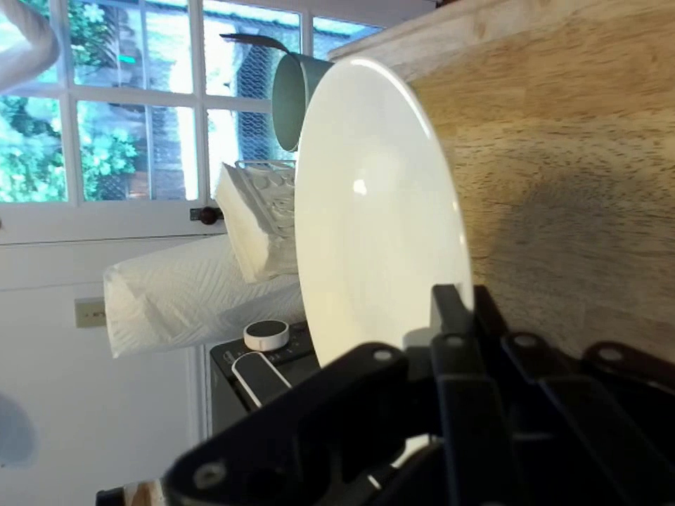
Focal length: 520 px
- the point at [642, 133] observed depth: 0.31 m.
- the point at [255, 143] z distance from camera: 1.77 m.
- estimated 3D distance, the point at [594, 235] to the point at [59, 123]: 1.50 m.
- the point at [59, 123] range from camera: 1.47 m.
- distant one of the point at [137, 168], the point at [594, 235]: The point at [137, 168].
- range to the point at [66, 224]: 1.51 m.
